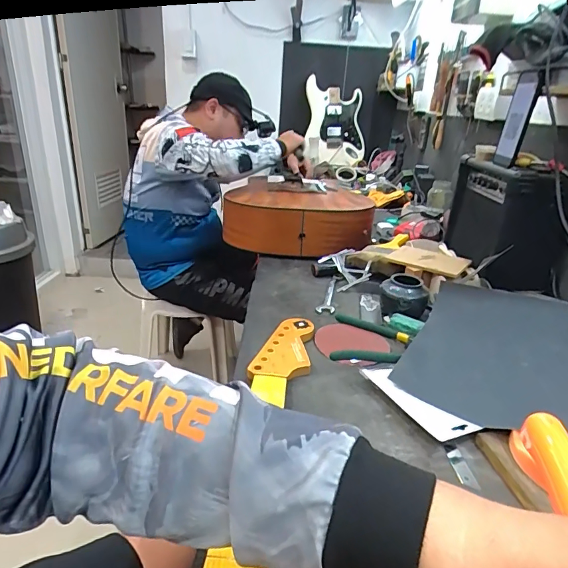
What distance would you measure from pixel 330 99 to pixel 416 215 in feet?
3.563

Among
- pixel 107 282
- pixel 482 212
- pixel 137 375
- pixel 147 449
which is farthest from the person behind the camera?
pixel 107 282

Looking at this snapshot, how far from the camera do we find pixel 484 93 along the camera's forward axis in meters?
1.094

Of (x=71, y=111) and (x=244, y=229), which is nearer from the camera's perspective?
(x=244, y=229)

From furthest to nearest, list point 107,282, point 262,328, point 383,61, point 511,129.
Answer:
1. point 107,282
2. point 383,61
3. point 511,129
4. point 262,328

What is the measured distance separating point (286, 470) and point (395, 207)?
1415 mm

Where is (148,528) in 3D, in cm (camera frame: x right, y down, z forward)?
(-7.6, 13.7, 23.7)

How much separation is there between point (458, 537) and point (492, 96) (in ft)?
3.737

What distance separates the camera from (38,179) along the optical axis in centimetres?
250.9

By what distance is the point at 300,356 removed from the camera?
0.633m

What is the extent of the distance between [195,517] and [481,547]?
14.0 cm

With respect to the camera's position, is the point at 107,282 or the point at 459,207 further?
the point at 107,282

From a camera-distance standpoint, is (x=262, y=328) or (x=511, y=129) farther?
(x=511, y=129)

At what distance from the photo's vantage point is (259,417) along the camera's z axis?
237 millimetres

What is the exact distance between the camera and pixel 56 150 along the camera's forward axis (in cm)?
221.4

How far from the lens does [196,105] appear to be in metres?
1.303

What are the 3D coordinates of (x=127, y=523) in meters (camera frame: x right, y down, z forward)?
(-0.088, 0.134, 0.236)

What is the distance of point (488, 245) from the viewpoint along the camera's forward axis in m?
0.811

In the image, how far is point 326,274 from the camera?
945mm

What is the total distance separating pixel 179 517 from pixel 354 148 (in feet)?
7.254

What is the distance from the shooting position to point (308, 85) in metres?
1.962

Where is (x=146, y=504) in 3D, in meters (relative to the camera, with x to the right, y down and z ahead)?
(-0.076, 0.122, 0.233)

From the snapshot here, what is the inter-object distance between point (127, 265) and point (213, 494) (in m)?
2.582
